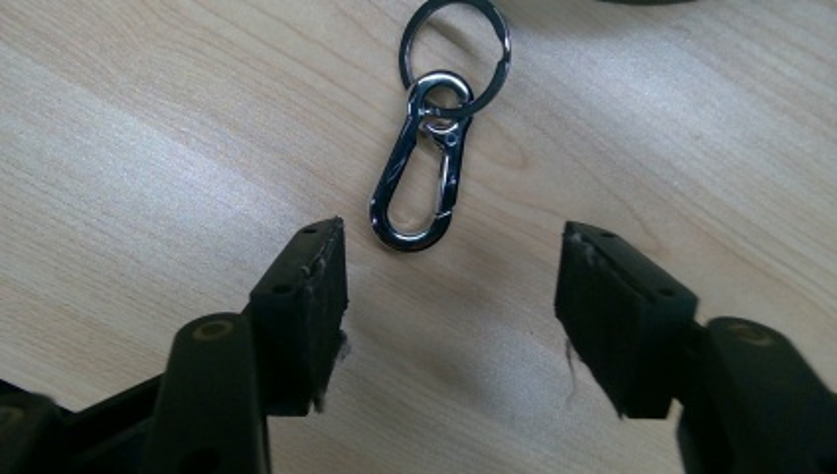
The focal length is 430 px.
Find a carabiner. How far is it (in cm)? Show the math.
Location: (449, 131)
Opposite edges: (396, 250), (458, 75)
Apparent size = √((458 - 396)² + (250 - 75)²) = 186 px
True size ≈ 4.9 cm
Distance from the camera = focal length × true size / apparent size = 430 × 4.9 / 186 = 11.3 cm
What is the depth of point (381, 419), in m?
0.135
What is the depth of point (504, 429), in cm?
13.7
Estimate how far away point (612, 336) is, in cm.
7.6
